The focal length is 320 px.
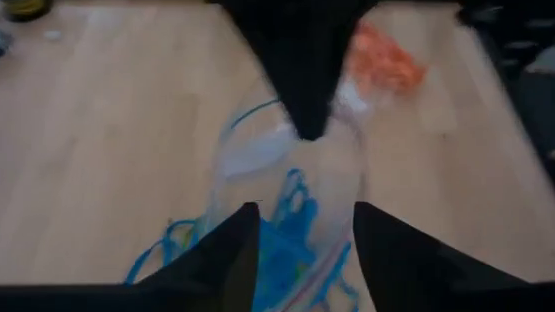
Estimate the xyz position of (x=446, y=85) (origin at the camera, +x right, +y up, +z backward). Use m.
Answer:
(0.214, 0.089, -0.406)

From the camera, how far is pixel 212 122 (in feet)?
1.20

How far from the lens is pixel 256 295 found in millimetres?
269

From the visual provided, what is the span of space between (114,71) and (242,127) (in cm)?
18.1

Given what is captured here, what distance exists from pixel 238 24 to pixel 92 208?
257 mm

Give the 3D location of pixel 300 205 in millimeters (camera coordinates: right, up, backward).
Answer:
(22, -48, -314)

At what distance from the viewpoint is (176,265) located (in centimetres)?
6.4

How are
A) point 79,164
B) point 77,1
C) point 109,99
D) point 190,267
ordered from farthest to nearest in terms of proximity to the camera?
point 77,1
point 109,99
point 79,164
point 190,267

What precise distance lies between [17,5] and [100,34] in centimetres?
11.0

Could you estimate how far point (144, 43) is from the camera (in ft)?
1.40

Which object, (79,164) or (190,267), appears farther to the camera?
(79,164)

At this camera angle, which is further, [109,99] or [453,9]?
[453,9]

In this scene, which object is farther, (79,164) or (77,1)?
(77,1)

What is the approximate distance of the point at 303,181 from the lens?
1.080ft

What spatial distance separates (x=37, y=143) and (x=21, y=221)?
0.289 feet

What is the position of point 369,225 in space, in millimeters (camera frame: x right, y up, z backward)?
(26, -20, -90)

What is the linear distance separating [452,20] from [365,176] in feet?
1.03

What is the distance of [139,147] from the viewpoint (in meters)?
0.34

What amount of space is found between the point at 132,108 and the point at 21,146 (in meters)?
0.12

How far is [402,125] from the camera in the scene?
0.37 m

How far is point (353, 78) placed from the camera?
1.269 feet

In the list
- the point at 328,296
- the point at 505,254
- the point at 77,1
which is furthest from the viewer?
the point at 77,1

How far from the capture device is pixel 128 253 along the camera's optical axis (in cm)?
28.7
